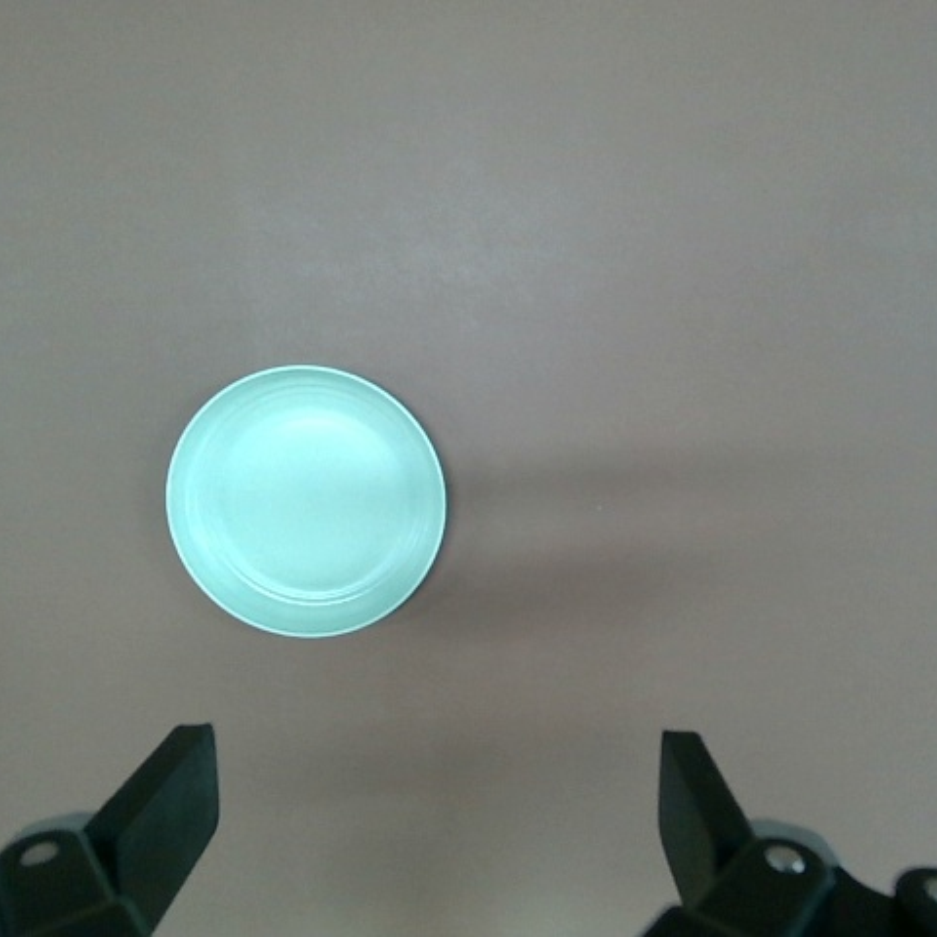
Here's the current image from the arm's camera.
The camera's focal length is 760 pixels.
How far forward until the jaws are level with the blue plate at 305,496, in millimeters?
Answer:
399 mm
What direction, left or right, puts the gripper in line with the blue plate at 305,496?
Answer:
left
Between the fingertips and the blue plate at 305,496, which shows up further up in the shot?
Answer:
the blue plate at 305,496
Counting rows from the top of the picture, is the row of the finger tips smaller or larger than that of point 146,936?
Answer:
smaller
